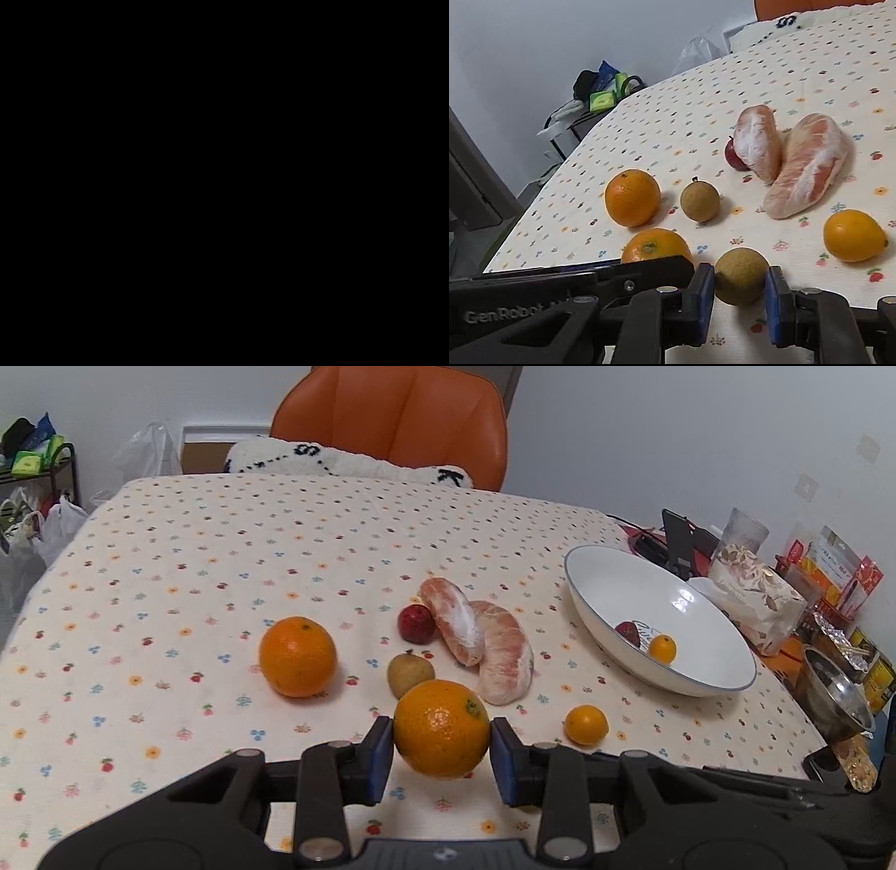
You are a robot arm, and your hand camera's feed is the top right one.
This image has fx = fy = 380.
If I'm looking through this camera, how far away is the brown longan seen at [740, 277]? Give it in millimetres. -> 140 millimetres.
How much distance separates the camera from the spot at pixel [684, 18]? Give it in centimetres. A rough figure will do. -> 173 centimetres.
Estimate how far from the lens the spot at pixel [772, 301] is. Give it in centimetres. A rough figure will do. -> 10 centimetres.
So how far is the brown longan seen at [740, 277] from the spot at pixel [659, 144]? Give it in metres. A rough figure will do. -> 0.26 metres.
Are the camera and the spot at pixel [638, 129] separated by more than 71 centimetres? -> No.
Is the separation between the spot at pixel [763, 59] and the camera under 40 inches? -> Yes.
